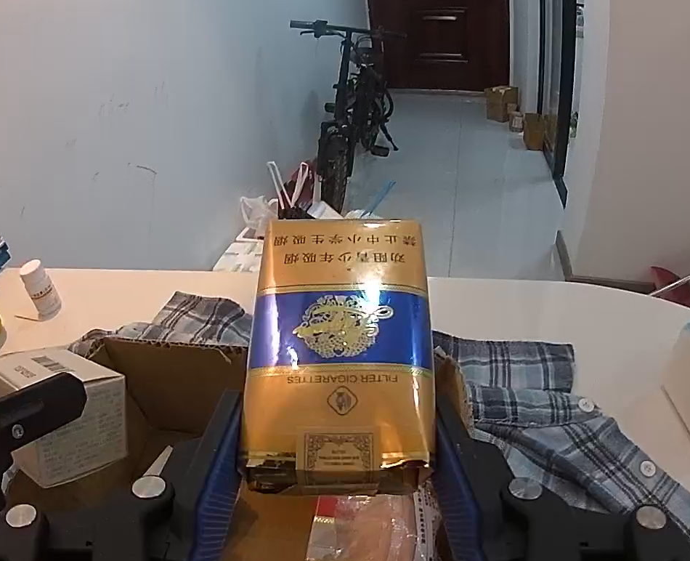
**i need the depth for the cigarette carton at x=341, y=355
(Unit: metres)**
0.111 metres

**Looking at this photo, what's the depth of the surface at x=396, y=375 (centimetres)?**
10.8 centimetres

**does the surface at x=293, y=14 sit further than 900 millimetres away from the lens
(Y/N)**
Y

